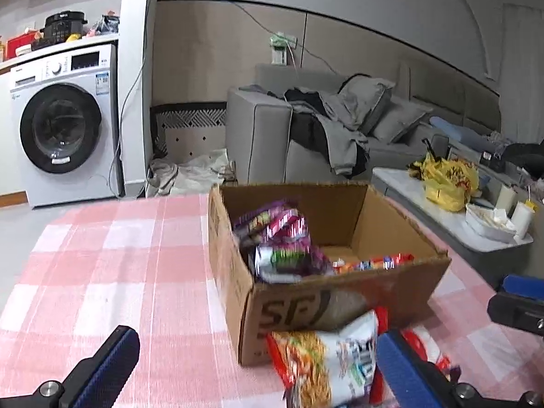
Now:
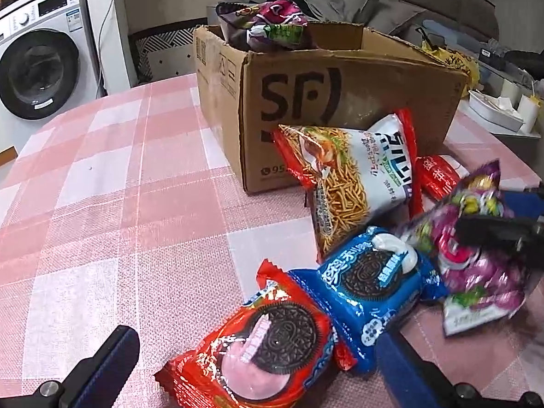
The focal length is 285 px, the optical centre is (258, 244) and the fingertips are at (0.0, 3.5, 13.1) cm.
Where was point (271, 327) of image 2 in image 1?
out of view
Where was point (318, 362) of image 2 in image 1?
out of view
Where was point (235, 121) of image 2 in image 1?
[237, 322]
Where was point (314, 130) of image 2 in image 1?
[299, 341]
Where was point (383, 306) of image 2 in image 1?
out of view
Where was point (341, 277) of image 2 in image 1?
out of view
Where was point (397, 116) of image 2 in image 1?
[375, 314]
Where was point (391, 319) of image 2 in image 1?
out of view
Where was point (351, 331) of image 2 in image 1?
out of view
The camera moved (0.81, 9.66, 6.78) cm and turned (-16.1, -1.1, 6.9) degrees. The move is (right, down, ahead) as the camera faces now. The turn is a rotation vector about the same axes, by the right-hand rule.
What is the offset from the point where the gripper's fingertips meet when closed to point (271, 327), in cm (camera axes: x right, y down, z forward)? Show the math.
Same point in image 1: out of view, so can't triangulate
Estimated depth: about 13.3 cm
Right of the camera = (x - centre x) * depth / focal length = (271 - 258) * 13.3 / 285 = 0.6 cm
Down from the camera = (y - centre y) * depth / focal length = (327 - 244) * 13.3 / 285 = 3.9 cm
From the fingertips = (right, down, depth) - fingertips = (0.6, 3.9, 13.3) - (0.0, 3.5, 13.1) = (0.6, 0.4, 0.2) cm
If I closed now, would that point be between the fingertips? yes
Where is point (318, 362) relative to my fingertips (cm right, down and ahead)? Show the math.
Same point in image 1: out of view, so can't triangulate
Estimated depth: about 12.7 cm
Right of the camera: about 2.9 cm
Down from the camera: about 5.7 cm
From the fingertips = (right, down, depth) - fingertips = (2.9, 5.7, 12.7) - (0.0, 3.5, 13.1) = (2.9, 2.2, -0.4) cm
If I closed now, would that point be between the fingertips? no
